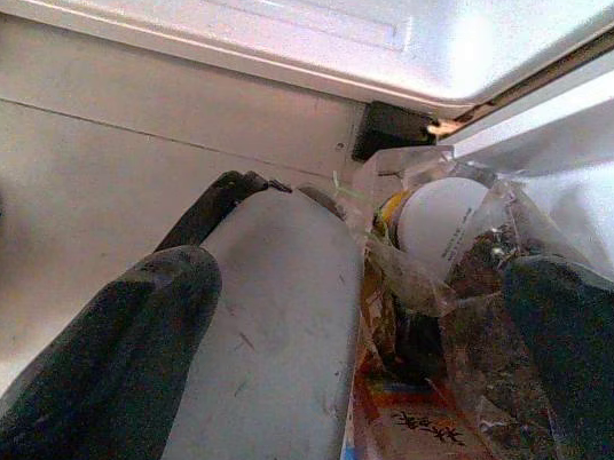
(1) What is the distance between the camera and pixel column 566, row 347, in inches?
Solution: 3.2 inches.
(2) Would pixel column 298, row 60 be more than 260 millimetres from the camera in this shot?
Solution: Yes.
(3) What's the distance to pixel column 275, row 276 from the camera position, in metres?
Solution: 0.137 metres.
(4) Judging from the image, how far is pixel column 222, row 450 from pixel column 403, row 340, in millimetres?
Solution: 219 millimetres.
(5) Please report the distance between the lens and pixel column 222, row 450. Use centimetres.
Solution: 9.4 centimetres.
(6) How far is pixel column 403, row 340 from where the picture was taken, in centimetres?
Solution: 29.6 centimetres.
